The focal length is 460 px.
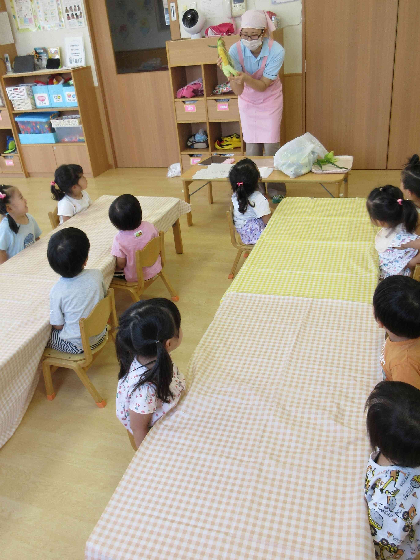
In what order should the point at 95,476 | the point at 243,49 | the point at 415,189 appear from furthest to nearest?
the point at 243,49
the point at 415,189
the point at 95,476

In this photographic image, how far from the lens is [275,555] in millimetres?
1014

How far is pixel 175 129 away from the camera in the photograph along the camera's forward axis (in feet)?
17.4

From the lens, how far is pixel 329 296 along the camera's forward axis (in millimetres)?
1927

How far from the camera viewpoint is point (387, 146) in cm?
475

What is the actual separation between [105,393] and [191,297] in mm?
935

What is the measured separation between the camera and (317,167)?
11.3ft

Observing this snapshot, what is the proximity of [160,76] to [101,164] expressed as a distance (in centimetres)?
131

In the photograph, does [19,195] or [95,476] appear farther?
[19,195]

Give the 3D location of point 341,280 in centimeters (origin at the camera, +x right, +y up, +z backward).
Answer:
(58, 0, -203)

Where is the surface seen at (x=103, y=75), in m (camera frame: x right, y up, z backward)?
(-1.26, 2.42, -5.45)

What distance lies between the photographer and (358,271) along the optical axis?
82.1 inches

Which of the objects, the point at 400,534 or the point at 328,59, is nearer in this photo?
the point at 400,534

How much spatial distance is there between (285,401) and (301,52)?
4.23m

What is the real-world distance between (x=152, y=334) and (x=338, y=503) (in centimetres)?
66

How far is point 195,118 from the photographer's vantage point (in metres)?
4.79

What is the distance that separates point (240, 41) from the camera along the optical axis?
3777mm

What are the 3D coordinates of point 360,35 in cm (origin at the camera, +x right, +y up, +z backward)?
(144, 233, -436)

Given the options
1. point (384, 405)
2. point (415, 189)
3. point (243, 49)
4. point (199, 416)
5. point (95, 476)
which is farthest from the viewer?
point (243, 49)

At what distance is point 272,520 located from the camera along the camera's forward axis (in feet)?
3.58

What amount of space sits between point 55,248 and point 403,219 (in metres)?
1.58

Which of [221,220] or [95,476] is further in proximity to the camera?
[221,220]

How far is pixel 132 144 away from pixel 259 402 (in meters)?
4.91
